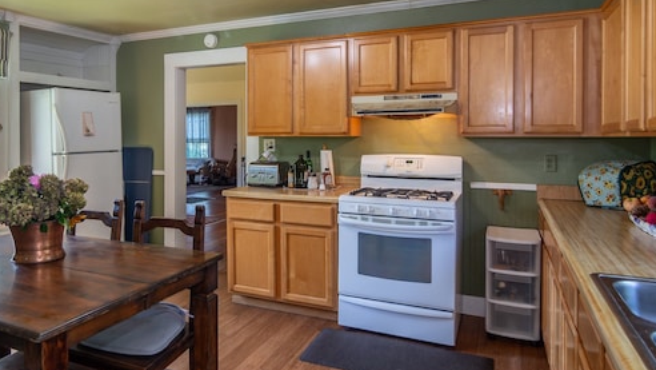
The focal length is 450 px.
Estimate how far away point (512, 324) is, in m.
2.875
